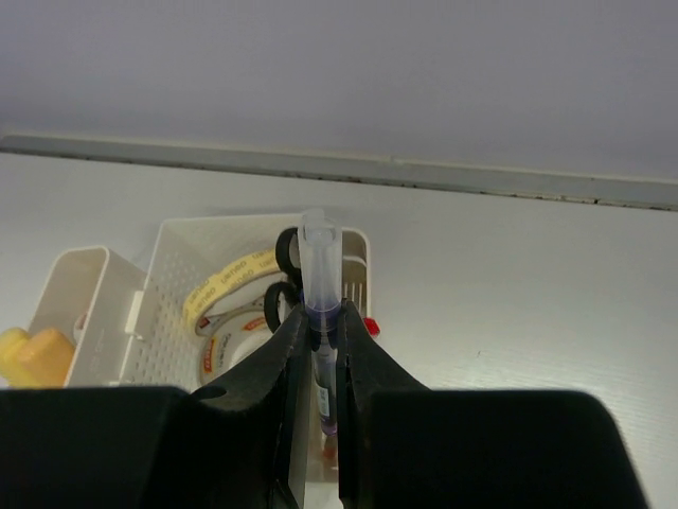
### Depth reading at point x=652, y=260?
roughly 0.333 m

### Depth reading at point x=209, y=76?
roughly 0.383 m

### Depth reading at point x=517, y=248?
roughly 0.360 m

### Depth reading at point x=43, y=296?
roughly 0.261 m

